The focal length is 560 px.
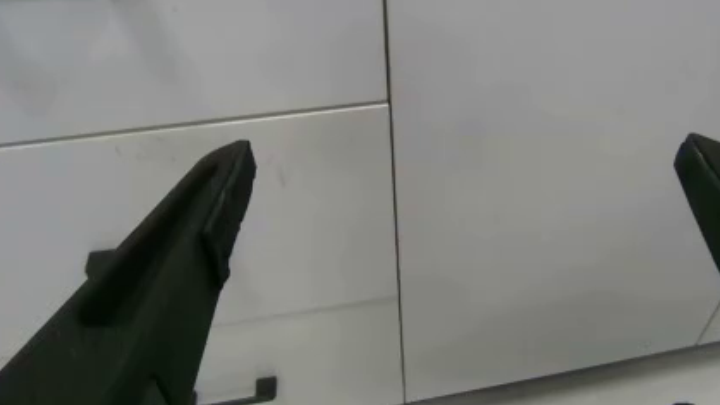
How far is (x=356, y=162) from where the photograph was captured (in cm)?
42.5

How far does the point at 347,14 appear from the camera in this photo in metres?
0.35

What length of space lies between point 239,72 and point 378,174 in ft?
0.42

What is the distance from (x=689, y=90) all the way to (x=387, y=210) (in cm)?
25.8

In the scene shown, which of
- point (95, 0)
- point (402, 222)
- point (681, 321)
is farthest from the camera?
point (681, 321)

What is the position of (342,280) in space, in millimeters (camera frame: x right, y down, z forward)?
(-13, 70, 512)

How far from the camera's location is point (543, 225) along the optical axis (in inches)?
19.53

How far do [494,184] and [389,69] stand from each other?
0.463 ft

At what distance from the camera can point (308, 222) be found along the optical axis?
18.15 inches

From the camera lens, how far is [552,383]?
31.03 inches

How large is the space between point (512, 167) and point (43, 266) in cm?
37.6

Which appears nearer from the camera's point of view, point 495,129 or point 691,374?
point 495,129

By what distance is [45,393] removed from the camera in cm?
7.7

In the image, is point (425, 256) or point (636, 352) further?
point (636, 352)

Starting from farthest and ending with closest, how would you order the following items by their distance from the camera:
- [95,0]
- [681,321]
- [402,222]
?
[681,321], [402,222], [95,0]

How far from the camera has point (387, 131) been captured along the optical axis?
16.09 inches

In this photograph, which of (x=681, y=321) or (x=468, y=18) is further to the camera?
(x=681, y=321)

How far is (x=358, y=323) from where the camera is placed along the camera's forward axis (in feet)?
1.82

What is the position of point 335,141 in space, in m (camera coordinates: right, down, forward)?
(-0.016, -0.043, 0.410)

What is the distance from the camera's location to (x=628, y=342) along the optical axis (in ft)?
2.17

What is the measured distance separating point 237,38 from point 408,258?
0.790 feet

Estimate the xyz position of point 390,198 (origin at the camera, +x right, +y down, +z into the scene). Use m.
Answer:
(0.026, -0.003, 0.453)

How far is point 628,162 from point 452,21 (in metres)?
0.21
